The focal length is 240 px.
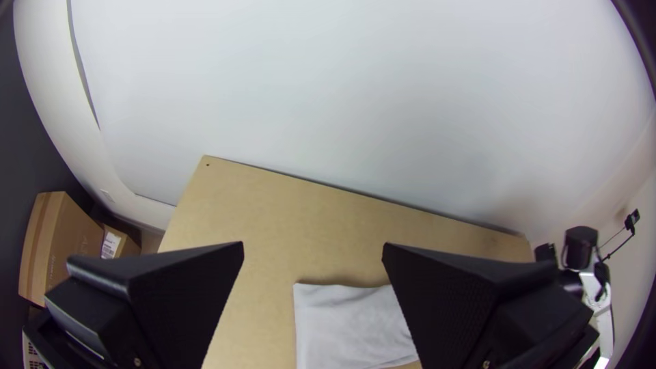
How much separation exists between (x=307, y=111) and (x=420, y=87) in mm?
210

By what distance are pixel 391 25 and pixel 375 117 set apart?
17.7cm

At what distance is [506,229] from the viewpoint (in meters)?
0.691

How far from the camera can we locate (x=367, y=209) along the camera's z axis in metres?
0.551

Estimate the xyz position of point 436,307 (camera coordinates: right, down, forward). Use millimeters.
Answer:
(40, 39, 62)

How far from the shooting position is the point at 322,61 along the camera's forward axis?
336mm

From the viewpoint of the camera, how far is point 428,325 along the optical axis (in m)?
0.064

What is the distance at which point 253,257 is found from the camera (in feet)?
1.387

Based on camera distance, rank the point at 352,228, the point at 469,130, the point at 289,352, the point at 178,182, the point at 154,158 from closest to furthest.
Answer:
the point at 289,352 < the point at 469,130 < the point at 352,228 < the point at 154,158 < the point at 178,182

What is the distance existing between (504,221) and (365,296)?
641mm

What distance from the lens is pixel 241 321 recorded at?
349 mm

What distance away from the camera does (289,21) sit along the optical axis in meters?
0.284

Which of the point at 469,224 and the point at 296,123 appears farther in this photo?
the point at 469,224

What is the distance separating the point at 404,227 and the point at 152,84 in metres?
0.662

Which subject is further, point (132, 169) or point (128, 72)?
point (132, 169)

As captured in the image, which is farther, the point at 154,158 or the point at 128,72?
the point at 154,158

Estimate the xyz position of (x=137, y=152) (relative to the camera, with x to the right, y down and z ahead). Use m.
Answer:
(-0.522, -0.103, 0.553)

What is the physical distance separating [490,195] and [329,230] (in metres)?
0.497

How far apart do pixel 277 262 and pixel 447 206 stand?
19.78 inches

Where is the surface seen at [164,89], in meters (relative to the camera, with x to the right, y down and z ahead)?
(-0.305, -0.200, 0.385)

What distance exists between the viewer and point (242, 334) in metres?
0.335

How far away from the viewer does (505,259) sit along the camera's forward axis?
1.851 feet

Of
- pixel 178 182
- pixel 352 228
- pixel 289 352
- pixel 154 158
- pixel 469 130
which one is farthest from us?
pixel 178 182
